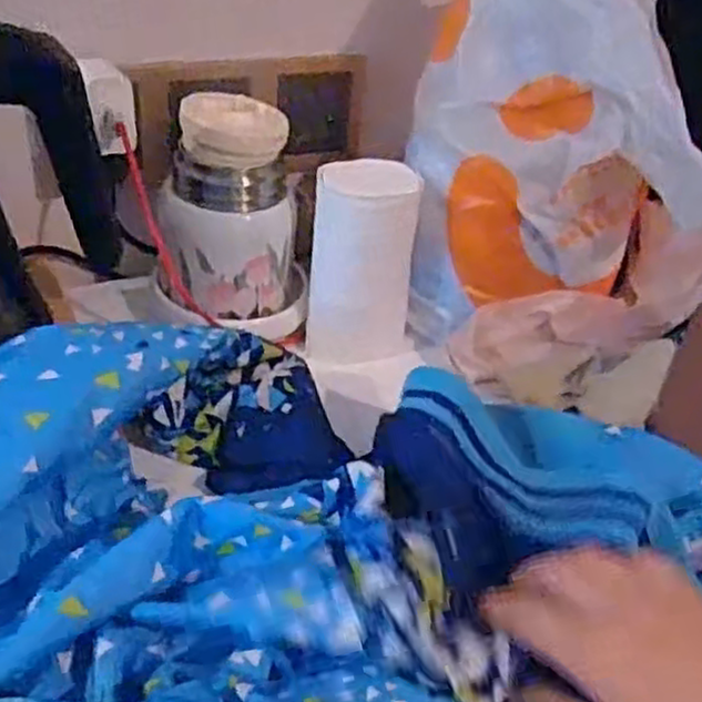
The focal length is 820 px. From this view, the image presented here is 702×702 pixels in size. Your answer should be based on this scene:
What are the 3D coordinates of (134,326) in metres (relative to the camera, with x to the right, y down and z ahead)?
(-0.129, -0.013, 0.489)

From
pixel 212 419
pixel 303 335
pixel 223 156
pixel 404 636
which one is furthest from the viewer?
pixel 303 335

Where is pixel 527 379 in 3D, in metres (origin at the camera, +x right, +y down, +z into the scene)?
(0.122, 0.022, 0.577)

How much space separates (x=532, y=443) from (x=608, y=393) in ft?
0.271

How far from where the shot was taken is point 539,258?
23.76 inches

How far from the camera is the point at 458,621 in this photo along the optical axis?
0.370 meters

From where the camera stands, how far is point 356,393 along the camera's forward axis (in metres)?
0.649

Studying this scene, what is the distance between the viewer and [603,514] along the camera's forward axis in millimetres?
457

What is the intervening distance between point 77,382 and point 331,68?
0.331 metres

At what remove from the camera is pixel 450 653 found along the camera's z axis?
0.350 m

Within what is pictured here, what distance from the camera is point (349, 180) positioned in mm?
565

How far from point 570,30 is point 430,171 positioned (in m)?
0.118

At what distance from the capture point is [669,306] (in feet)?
2.228

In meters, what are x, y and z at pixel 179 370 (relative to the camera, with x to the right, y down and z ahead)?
(-0.100, 0.013, 0.477)

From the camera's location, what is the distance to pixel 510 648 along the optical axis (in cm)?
36.5

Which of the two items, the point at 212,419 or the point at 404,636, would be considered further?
the point at 212,419

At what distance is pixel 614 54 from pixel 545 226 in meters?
0.116

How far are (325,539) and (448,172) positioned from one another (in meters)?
0.282

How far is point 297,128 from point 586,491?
1.186 feet

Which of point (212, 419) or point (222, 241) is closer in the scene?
point (212, 419)

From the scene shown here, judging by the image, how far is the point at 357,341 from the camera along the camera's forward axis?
624mm

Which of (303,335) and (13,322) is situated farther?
(303,335)

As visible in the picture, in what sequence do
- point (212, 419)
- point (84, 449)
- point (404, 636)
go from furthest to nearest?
1. point (212, 419)
2. point (84, 449)
3. point (404, 636)
